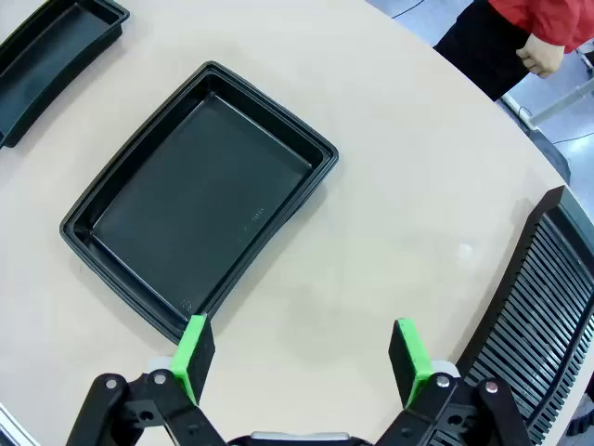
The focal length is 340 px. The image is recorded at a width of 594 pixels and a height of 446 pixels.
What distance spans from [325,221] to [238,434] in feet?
0.63

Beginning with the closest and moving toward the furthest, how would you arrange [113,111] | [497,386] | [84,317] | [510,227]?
[497,386] → [84,317] → [113,111] → [510,227]

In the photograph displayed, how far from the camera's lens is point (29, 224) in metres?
0.23

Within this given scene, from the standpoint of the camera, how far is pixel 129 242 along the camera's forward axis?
0.24 m

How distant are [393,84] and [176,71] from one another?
213 mm

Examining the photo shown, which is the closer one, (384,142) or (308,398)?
(308,398)

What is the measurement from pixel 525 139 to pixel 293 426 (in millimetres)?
400

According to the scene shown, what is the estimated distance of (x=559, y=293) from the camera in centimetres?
28.5

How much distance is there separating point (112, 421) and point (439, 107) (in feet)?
1.19

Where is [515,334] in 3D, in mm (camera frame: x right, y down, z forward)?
(209, 100, 267)

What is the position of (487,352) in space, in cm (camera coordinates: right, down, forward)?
(17.0, 11.0, 25.8)

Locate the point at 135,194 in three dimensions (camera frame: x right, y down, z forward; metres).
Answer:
(-0.134, -0.030, 0.249)

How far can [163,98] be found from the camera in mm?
269

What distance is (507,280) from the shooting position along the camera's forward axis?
28.6cm

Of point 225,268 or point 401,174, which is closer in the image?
point 225,268

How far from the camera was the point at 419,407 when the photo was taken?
3.11 inches

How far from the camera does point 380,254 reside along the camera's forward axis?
277 millimetres

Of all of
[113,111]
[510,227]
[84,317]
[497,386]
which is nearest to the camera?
[497,386]

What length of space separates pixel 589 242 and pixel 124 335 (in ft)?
1.57

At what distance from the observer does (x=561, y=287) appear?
0.29 meters

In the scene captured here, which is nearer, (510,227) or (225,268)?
(225,268)

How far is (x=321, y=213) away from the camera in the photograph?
27.4 centimetres

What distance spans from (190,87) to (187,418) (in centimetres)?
24.6
